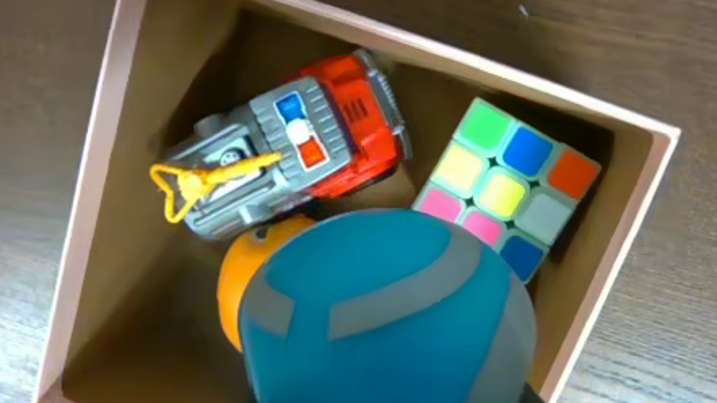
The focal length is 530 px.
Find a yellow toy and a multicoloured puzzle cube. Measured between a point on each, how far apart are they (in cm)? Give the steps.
Yellow toy: pixel (247, 251), depth ≈ 23.2 cm
Multicoloured puzzle cube: pixel (511, 179), depth ≈ 21.0 cm
Gap across the image ≈ 11.4 cm
Depth gap = 23.2 − 21.0 = 2.2 cm
Total distance = √(gap across the image² + depth gap²) = √(11.4² + 2.2²) = 11.6 cm
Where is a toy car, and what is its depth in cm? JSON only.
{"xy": [322, 121], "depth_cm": 20.8}
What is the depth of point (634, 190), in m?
0.168
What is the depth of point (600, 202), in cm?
19.9
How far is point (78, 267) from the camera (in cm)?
20.9
